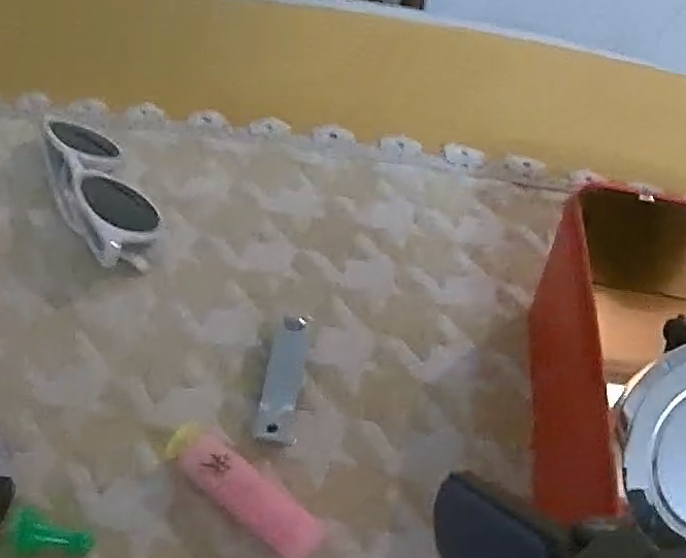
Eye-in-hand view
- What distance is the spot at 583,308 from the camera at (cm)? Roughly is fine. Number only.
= 24
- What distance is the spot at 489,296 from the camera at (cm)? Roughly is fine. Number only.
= 33
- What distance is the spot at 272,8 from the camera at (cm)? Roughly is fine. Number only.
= 52
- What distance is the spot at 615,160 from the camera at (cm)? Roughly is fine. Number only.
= 42
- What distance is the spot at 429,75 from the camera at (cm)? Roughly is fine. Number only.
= 46
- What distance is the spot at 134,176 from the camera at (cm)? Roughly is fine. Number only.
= 37
